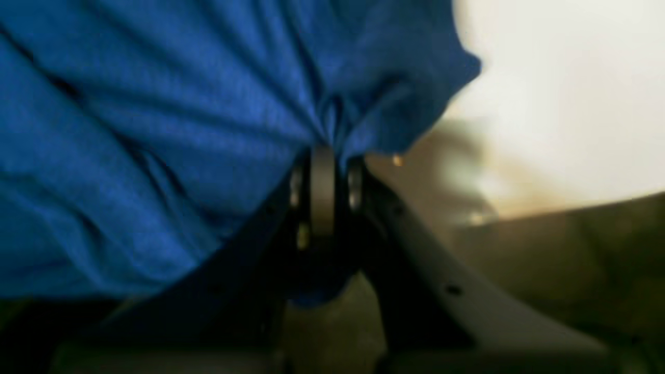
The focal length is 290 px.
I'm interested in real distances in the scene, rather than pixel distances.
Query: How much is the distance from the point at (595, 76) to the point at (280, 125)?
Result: Approx. 12.6 cm
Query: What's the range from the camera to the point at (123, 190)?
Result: Approx. 13.1 cm
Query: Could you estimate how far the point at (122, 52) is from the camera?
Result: Approx. 11.9 cm
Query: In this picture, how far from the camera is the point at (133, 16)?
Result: Approx. 11.3 cm
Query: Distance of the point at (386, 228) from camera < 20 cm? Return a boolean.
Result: True
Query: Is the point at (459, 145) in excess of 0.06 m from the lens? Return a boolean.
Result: True
